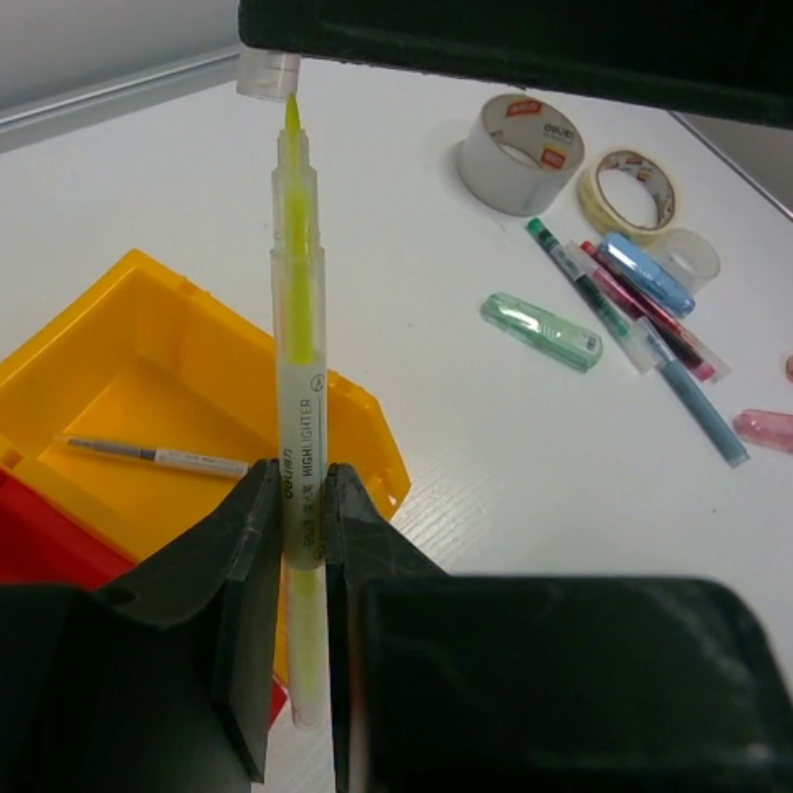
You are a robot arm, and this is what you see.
For the part of the yellow bin at 149,364 to be kept by the crop, which half of the frame should be trimmed off, right or left?
right
After a top-bottom mirror of this image, would the part of the yellow bin at 149,364 sit in the right or left half?
left
